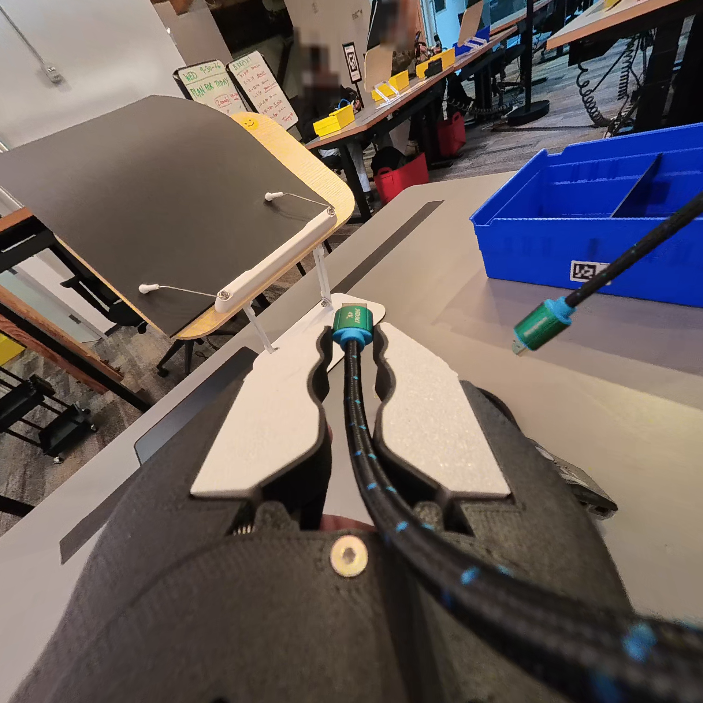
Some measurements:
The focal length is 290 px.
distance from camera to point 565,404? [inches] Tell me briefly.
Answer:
It's about 11.3 inches away.
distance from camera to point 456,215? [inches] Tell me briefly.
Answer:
It's about 25.6 inches away.
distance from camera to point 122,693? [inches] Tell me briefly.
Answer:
It's about 1.4 inches away.
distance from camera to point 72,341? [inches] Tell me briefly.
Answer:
It's about 82.5 inches away.
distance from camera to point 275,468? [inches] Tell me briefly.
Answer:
It's about 2.6 inches away.
